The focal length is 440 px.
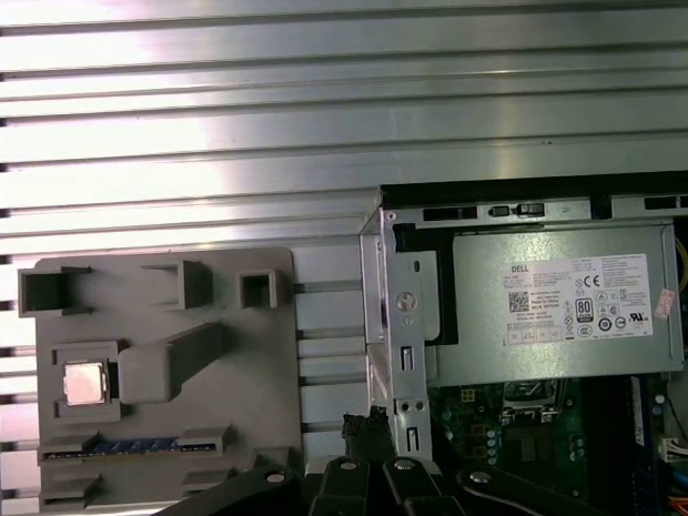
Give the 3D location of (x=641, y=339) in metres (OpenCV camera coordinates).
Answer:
(0.155, 0.042, 0.225)

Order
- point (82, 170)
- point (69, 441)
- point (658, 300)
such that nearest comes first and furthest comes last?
point (658, 300), point (69, 441), point (82, 170)

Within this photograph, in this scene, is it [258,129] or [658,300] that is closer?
[658,300]

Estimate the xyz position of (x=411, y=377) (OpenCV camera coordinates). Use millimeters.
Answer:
(32, 57, 208)

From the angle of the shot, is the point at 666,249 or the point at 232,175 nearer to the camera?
the point at 666,249

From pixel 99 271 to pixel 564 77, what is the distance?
446 mm

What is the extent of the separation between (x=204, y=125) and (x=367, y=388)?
10.64 inches

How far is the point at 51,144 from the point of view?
38.2cm

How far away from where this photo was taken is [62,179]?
0.381 meters

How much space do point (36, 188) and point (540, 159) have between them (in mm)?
447

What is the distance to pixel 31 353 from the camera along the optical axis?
1.223 feet

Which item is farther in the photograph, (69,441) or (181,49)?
(181,49)

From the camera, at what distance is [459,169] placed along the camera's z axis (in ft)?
1.278

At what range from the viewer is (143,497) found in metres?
0.362

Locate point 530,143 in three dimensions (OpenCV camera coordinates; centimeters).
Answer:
(16.8, -10.2, 39.3)

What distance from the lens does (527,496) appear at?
97 millimetres

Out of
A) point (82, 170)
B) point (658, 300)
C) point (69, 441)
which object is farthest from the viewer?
point (82, 170)

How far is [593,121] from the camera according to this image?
39.5 centimetres

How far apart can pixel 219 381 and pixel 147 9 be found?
1.097ft

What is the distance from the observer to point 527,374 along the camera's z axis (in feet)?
0.734

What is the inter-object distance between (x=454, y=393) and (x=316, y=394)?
0.116 metres

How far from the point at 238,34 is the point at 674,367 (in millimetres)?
404

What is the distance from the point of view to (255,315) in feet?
1.225
